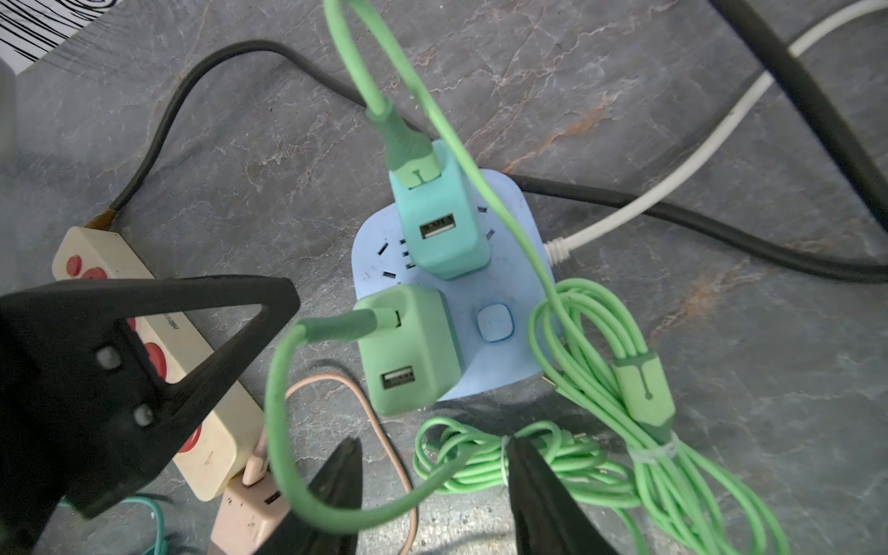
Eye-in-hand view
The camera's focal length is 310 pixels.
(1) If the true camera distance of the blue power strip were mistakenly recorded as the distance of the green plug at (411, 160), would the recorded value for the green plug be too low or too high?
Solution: too high
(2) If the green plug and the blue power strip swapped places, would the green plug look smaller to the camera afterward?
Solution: yes
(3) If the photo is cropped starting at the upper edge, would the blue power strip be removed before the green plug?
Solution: no
